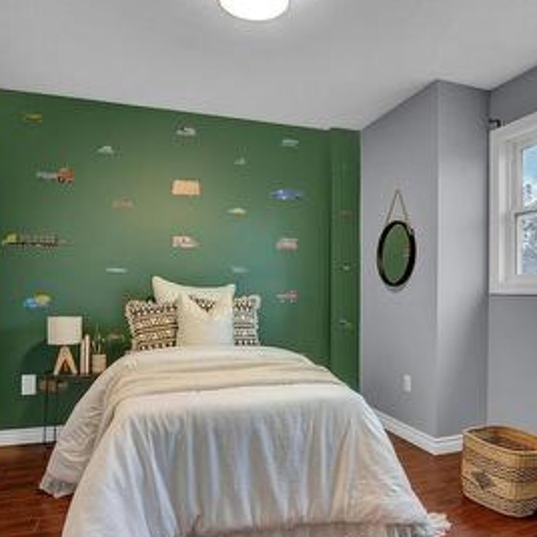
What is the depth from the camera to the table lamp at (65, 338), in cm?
307.6
